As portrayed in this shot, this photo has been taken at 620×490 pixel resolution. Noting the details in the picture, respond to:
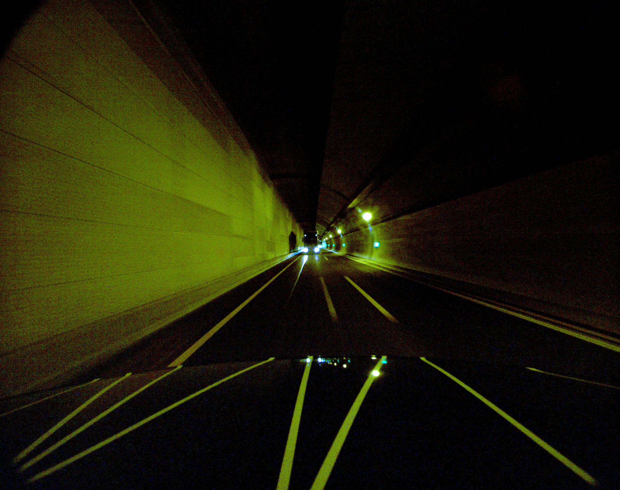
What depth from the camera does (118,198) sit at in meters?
4.38

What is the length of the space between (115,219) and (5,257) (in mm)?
1690

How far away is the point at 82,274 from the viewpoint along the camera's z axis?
365 centimetres

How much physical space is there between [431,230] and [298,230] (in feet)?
157

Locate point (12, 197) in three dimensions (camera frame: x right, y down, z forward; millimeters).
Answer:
(-3890, -651, 2834)

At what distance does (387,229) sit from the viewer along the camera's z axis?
1580 cm

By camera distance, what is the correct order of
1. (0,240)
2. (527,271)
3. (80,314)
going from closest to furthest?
(0,240)
(80,314)
(527,271)

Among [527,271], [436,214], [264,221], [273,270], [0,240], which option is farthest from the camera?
[264,221]

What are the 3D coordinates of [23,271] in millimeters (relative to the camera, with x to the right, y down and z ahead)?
(-3841, 317, 2905)

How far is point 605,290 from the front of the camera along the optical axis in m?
4.04

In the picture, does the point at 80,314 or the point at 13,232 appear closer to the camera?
the point at 13,232

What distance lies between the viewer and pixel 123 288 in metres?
4.40

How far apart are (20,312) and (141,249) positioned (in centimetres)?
223

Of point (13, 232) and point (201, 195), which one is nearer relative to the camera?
point (13, 232)

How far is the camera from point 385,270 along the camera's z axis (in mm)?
13151

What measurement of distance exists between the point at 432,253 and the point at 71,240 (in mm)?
11524

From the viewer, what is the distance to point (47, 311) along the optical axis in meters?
3.13

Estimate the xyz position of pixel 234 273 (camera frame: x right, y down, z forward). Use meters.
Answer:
(-3.73, 1.25, 10.63)

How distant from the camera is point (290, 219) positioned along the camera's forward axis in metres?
38.7

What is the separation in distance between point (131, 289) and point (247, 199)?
31.7 ft

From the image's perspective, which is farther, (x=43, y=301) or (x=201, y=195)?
(x=201, y=195)

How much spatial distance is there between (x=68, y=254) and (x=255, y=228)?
1156cm

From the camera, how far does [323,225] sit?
53.5 meters
